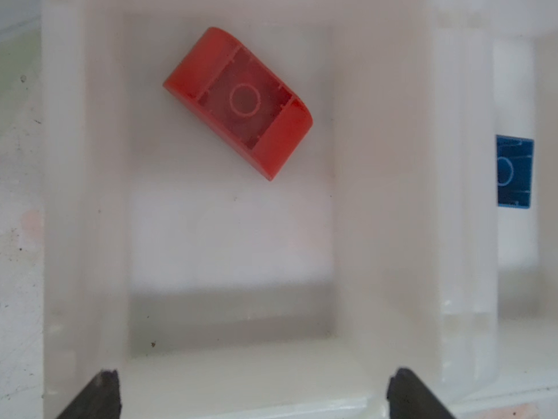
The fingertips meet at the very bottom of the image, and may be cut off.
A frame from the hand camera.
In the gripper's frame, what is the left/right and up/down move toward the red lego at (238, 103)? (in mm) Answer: It's 8 millimeters left and 41 millimeters up.
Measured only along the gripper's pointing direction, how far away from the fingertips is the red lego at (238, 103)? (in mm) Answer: About 95 millimeters, forward only.
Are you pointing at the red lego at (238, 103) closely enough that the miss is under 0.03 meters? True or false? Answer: false
